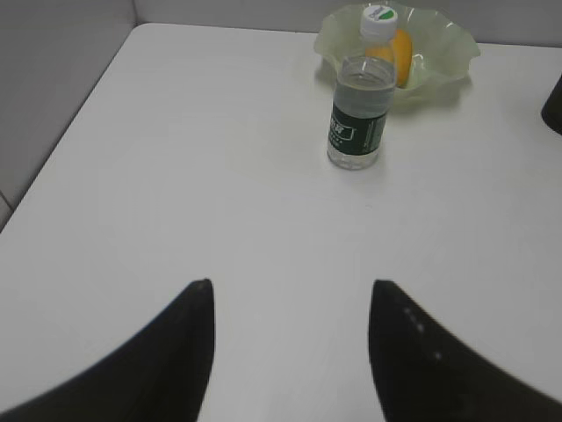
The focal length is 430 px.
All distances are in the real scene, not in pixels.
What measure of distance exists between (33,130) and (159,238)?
0.20m

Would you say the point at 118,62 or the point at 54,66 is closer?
the point at 54,66

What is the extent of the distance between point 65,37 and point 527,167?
0.56m

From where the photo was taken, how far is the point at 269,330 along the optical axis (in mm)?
358

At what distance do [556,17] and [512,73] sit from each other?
5.01 inches

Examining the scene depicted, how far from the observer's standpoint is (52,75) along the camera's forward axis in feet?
1.64

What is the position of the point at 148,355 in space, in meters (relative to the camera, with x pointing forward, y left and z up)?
(0.080, 0.024, -0.030)

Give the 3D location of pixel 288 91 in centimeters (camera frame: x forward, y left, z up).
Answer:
(58.4, -1.0, 14.0)

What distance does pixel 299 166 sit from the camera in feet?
1.60

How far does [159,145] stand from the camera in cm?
50.8

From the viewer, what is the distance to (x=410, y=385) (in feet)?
0.28

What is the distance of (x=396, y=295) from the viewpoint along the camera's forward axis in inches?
4.18

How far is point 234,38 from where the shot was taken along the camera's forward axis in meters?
0.68

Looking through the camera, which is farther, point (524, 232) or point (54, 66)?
point (54, 66)

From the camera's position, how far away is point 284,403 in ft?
1.05

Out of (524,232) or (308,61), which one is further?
(308,61)

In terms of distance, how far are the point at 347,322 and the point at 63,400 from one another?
32.0 centimetres

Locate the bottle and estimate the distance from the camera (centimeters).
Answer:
(359,115), 42.6 centimeters
